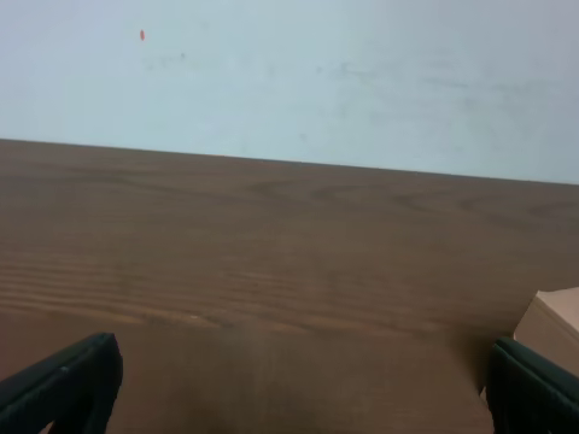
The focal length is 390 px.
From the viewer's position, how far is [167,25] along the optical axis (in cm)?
51.1

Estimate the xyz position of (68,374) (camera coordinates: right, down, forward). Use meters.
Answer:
(-0.044, 0.031, 0.078)

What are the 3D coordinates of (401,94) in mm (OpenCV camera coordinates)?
(157, -172, 546)

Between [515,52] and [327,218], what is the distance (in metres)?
0.343

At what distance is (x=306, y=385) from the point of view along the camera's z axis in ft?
0.914

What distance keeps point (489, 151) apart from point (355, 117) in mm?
215

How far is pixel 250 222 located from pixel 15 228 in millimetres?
246

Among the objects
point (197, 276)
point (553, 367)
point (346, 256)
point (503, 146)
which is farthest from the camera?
point (503, 146)

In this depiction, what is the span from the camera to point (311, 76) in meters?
0.537

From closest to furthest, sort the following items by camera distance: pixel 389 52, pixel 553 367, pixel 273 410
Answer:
pixel 553 367 < pixel 273 410 < pixel 389 52

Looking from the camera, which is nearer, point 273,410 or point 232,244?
point 273,410

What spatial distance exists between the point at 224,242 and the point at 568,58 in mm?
518

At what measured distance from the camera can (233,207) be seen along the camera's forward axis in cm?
47.9

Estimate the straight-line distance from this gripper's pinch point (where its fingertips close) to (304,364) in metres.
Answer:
0.213

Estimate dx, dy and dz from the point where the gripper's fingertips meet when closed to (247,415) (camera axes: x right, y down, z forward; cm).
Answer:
(-2.9, 9.6, 16.1)

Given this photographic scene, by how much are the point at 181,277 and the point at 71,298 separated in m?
0.091

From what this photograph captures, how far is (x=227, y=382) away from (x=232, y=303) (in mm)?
79

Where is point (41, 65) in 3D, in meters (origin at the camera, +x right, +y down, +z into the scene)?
(-0.342, -0.209, 0.545)

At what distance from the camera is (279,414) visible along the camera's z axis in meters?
0.258

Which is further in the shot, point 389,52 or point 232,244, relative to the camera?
point 389,52

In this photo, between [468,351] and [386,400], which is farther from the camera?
[468,351]

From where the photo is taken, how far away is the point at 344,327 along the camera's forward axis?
32.8 cm

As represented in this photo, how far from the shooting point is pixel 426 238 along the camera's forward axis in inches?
17.91

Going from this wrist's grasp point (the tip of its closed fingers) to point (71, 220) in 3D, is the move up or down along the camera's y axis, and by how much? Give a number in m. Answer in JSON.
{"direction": "up", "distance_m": 0.031}

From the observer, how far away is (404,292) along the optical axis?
0.371 m

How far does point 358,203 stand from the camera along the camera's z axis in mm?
515

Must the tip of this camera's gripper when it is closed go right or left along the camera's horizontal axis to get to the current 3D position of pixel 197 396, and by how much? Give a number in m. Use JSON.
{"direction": "left", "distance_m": 0.064}
